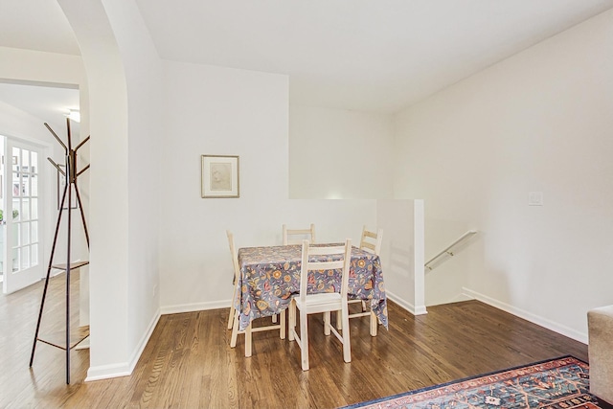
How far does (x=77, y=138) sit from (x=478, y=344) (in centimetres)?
676

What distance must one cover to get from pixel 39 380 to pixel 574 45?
5.02 metres

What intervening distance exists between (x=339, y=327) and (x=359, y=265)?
2.50 feet

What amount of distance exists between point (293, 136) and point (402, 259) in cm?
264

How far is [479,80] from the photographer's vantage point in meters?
3.54

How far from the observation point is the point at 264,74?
3543mm

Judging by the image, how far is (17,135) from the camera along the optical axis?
4.14 meters

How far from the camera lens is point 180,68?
328 cm

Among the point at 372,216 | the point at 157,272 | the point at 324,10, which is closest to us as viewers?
the point at 324,10

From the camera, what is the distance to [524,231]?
304 centimetres

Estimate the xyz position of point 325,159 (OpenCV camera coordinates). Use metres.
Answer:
(0.32, -0.77, 5.02)

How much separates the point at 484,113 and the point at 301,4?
250 centimetres

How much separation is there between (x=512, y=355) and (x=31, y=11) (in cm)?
453

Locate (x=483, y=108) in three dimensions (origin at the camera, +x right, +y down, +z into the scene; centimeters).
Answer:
(211, -114, 349)

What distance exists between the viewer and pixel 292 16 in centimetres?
247

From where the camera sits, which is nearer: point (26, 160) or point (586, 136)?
point (586, 136)

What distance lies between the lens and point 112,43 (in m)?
1.91

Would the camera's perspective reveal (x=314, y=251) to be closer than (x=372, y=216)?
Yes

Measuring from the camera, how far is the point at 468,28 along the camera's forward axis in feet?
8.65

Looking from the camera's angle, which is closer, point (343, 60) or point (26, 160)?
point (343, 60)

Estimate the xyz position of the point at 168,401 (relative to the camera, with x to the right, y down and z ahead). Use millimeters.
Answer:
(-857, 1221, 1812)

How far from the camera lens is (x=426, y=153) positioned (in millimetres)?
4496

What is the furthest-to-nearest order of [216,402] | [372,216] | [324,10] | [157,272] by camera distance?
[372,216] → [157,272] → [324,10] → [216,402]
